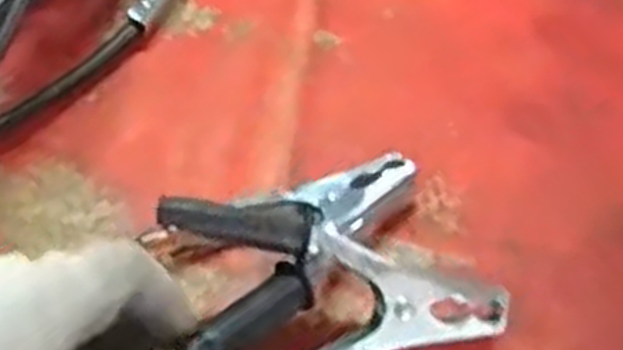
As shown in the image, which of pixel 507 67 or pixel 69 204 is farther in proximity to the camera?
pixel 507 67

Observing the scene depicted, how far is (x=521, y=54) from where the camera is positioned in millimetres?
585

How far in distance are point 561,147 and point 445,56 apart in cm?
8.0

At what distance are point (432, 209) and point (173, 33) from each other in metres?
0.17

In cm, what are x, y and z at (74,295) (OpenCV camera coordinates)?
(-8.1, 4.1, 37.6)

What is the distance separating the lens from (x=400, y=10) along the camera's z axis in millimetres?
598

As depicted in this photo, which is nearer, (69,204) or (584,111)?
(69,204)

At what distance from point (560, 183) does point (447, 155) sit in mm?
56

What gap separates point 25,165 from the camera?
51.6 cm

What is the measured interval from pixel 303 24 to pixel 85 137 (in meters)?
0.13

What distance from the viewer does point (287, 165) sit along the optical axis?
533 mm

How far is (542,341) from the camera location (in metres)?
0.47

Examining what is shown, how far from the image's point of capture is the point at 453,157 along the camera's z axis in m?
0.54

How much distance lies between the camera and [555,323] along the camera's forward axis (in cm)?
47.9

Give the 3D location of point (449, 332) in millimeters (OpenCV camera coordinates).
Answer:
(56, 64, 447)

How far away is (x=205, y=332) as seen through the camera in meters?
0.42

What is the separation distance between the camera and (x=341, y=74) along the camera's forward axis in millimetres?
566

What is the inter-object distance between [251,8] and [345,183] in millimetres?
135

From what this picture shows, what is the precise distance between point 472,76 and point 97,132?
0.640ft

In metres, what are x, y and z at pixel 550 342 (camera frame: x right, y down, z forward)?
(0.103, 0.072, 0.474)
